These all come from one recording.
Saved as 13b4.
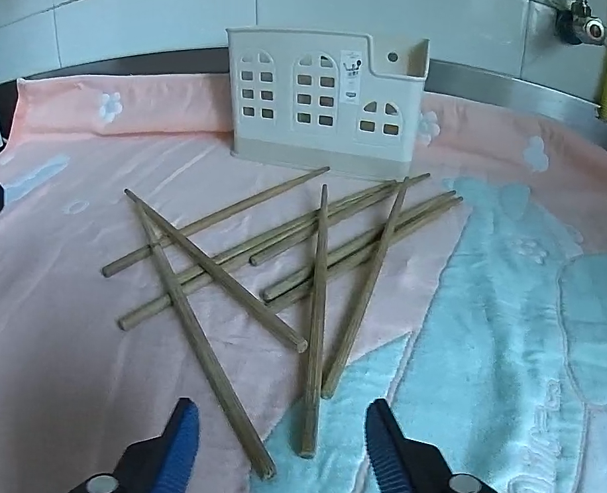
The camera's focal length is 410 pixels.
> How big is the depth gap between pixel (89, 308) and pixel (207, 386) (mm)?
42
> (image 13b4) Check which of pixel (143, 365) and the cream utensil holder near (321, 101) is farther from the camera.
cream utensil holder near (321, 101)
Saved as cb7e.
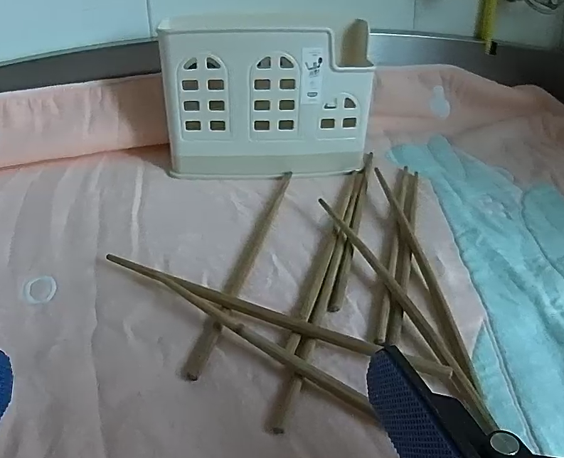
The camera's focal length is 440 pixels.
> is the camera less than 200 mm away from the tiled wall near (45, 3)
No.
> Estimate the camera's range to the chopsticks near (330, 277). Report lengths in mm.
298
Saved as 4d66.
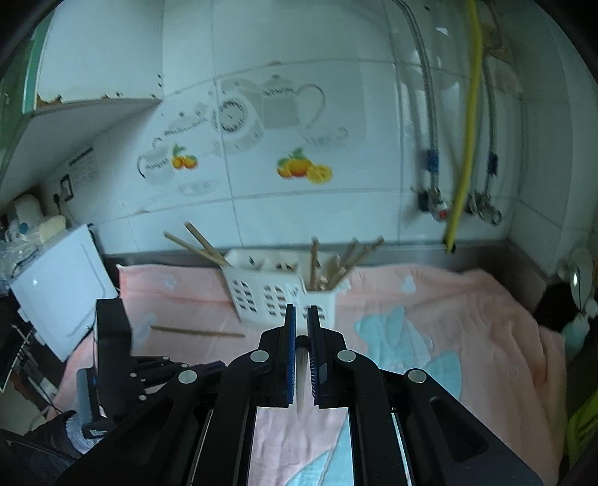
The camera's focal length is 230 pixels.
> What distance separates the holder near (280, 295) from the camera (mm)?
364
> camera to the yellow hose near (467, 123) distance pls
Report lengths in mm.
261
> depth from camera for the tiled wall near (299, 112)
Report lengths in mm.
345
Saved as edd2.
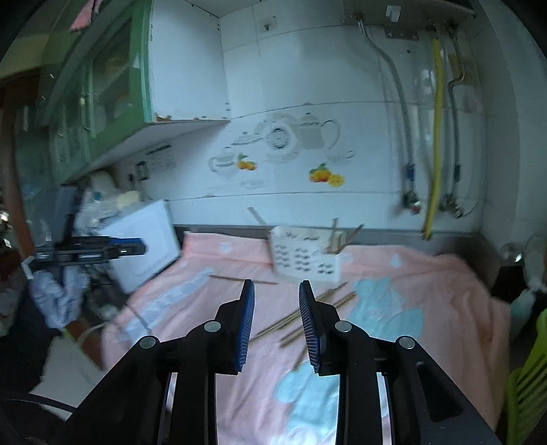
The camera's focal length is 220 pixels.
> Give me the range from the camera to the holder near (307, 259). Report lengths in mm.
536
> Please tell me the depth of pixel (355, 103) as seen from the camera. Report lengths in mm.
471
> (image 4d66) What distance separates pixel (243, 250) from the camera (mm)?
418
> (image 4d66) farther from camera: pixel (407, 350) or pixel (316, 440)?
pixel (407, 350)
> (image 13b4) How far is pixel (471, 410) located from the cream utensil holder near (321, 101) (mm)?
297
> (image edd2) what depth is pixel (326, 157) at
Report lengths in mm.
558
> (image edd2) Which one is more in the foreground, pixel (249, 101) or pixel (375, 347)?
pixel (375, 347)
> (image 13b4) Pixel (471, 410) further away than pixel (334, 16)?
No.
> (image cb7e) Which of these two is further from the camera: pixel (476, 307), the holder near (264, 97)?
holder near (264, 97)
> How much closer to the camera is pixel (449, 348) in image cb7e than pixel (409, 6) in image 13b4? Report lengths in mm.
160
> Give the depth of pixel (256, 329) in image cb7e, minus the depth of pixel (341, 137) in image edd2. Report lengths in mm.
-262
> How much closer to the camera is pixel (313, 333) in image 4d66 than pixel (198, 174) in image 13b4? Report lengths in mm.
293
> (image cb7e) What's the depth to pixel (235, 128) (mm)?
383
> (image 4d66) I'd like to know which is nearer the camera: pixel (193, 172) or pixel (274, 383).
pixel (274, 383)
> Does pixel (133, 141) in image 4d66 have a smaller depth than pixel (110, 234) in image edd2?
Yes.
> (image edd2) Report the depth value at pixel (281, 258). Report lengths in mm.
583
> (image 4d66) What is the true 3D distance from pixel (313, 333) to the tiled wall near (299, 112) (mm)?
373
